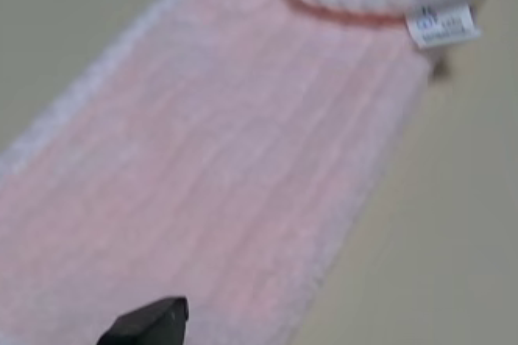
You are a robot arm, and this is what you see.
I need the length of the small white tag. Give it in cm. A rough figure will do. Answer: 3
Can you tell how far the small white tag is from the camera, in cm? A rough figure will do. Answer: 26
